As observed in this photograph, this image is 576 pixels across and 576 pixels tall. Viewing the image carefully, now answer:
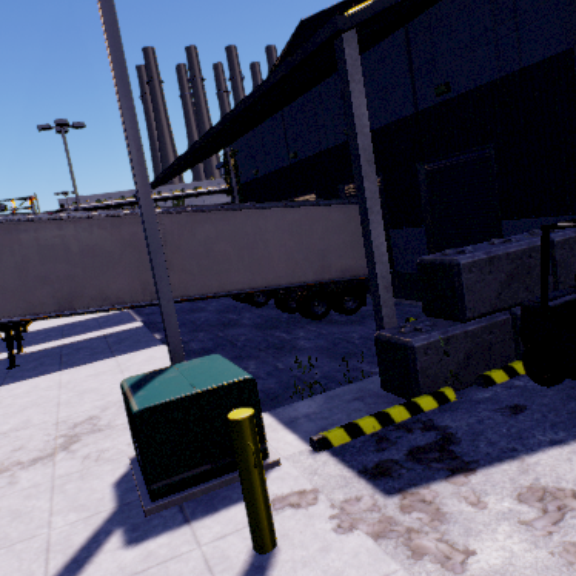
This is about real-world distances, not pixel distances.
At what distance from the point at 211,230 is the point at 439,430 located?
412 inches

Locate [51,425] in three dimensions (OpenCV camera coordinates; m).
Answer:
(-3.87, 2.26, 8.17)

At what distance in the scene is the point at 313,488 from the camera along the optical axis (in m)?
4.97

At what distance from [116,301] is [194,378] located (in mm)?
9174

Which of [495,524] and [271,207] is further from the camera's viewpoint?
[271,207]

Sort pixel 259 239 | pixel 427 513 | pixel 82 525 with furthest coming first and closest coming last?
1. pixel 259 239
2. pixel 82 525
3. pixel 427 513

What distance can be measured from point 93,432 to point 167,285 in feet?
9.12

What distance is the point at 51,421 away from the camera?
8.40 m

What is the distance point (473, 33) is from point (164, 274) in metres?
10.6

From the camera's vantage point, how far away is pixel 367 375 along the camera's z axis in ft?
33.4

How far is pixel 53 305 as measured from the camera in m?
13.4

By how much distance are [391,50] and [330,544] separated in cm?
1496

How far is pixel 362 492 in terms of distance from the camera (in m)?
5.03

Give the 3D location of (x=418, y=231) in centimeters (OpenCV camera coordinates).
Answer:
(423, -183, 1592)

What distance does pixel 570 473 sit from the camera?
473cm

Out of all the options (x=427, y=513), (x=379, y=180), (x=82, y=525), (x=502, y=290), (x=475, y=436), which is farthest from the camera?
(x=379, y=180)

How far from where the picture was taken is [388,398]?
7.54m

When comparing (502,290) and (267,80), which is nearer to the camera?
(502,290)

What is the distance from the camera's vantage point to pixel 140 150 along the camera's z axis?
6.36m

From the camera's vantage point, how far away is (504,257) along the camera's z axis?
296 inches

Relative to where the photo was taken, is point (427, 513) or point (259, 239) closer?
point (427, 513)

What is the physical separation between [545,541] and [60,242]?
1288 cm

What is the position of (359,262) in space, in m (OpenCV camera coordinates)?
(2.51, -0.89, 17.15)
